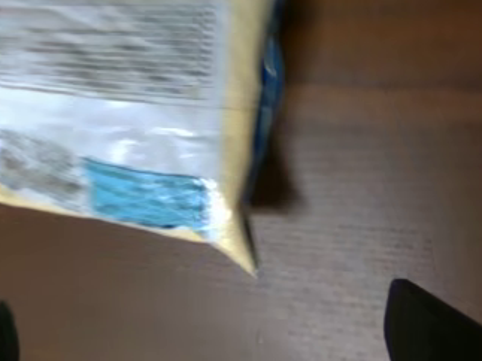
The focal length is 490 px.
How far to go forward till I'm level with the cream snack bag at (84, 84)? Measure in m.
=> 0.119 metres
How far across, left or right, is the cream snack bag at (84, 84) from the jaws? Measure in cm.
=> Left: 4.3 centimetres
